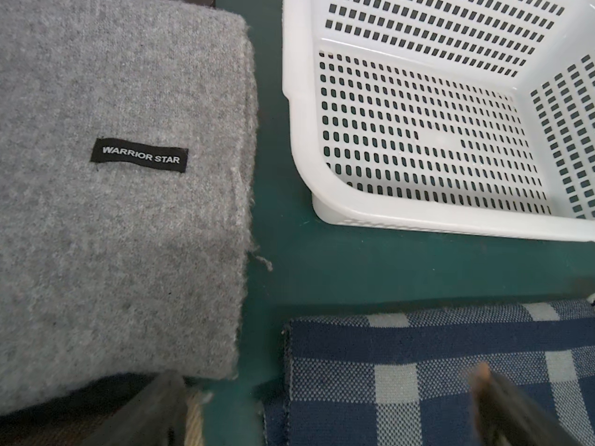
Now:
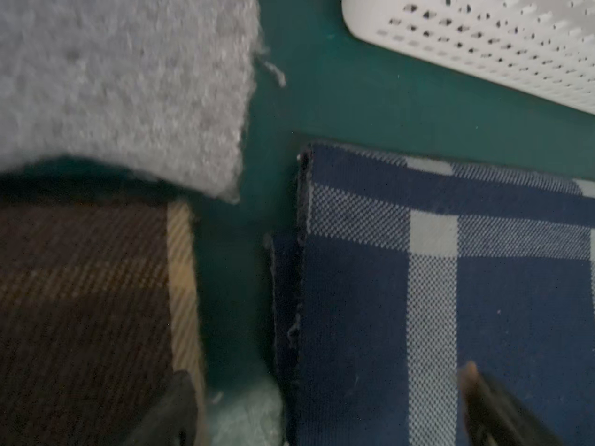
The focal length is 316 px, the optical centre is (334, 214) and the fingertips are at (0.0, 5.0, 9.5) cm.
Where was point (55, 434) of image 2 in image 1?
out of view
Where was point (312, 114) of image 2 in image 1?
[294, 287]
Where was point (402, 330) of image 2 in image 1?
out of view
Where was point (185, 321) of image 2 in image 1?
out of view
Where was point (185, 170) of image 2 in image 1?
[197, 370]
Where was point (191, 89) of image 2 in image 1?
[202, 310]
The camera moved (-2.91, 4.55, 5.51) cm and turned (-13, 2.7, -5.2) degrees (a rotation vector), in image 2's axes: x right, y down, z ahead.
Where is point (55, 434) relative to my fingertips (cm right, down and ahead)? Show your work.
In image 1: out of view, so can't triangulate
Estimated depth ≈ 8.7 cm
Right of the camera ≈ -7.7 cm
Down from the camera ≈ 5.7 cm
From the fingertips = (right, down, depth) - fingertips = (-7.7, 5.7, 8.7) - (0.0, 5.0, 9.5) = (-7.7, 0.7, -0.8) cm
Would closing now pinch that exact spot? no
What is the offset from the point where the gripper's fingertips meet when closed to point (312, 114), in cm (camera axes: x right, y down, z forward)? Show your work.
In image 1: (294, 287)
Lens distortion: small, but non-square pixels can throw off triangulation
Estimated depth ≈ 16.9 cm
Right of the camera ≈ -1.2 cm
Down from the camera ≈ -5.0 cm
From the fingertips = (right, down, depth) - fingertips = (-1.2, -5.0, 16.9) - (0.0, 5.0, 9.5) = (-1.2, -10.0, 7.4) cm
Would closing now pinch that exact spot? no
